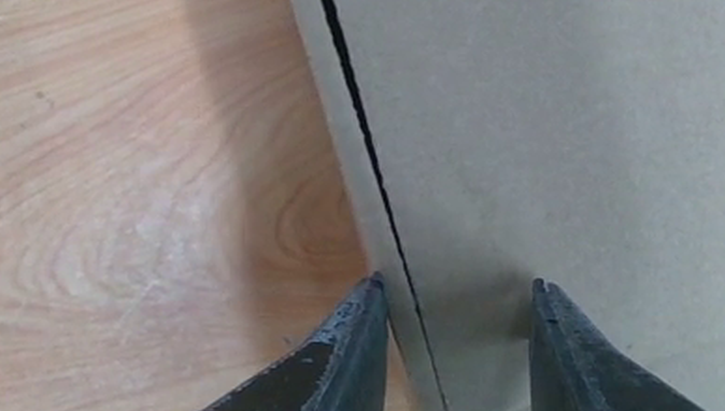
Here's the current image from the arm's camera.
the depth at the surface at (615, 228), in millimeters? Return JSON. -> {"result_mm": 152}
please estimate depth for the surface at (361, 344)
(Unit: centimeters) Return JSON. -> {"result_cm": 11.3}
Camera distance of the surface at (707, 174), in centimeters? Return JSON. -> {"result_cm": 15.3}
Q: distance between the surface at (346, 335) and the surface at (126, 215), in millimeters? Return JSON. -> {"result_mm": 104}
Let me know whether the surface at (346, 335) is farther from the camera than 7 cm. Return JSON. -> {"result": true}
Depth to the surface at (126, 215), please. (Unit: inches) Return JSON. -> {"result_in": 7.9}
